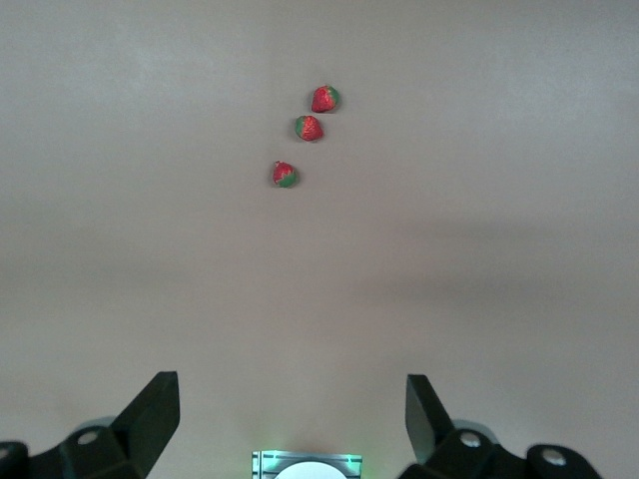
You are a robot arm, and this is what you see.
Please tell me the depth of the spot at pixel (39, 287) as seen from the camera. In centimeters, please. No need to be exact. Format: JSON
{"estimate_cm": 59}
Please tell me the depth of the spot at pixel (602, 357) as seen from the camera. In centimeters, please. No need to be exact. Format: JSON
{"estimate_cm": 63}
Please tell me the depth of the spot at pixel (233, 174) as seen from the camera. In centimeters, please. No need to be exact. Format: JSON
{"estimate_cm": 54}
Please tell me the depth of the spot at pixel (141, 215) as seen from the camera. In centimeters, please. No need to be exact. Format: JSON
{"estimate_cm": 56}
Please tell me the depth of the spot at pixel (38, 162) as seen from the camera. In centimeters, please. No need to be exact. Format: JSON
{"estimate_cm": 54}
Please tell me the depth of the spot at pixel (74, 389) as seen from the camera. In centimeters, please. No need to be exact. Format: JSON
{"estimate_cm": 65}
